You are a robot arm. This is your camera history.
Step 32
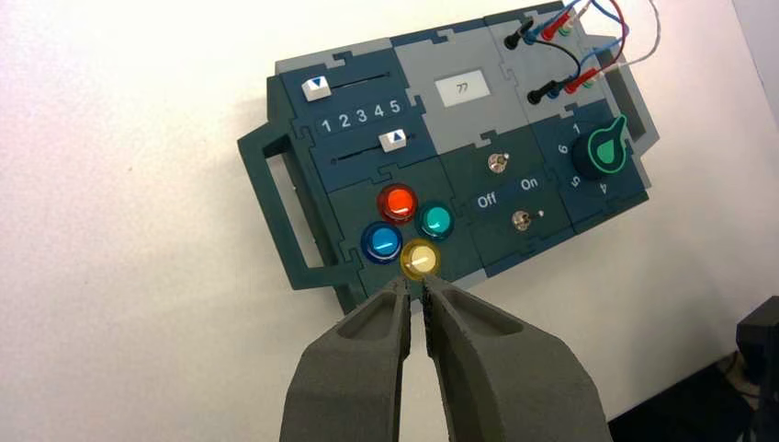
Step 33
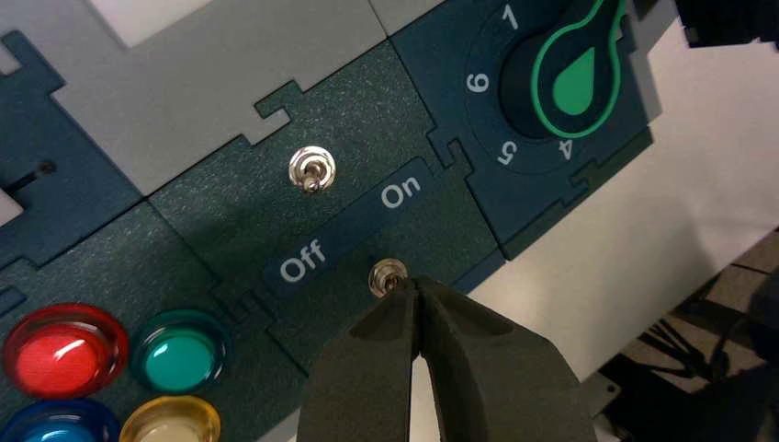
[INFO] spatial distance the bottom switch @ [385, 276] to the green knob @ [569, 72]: 10.5 cm
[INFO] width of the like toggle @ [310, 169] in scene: 1.7 cm
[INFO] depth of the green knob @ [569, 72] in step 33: 14.9 cm
